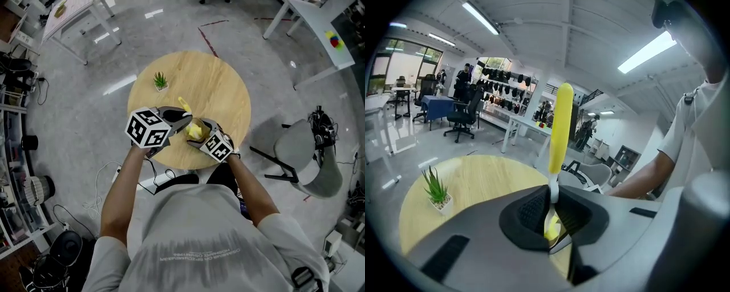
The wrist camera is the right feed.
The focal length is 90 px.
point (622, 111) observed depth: 342.1cm
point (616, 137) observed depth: 348.8cm
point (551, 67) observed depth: 232.0cm
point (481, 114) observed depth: 262.6cm
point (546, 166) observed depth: 196.1cm
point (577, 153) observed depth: 332.4cm
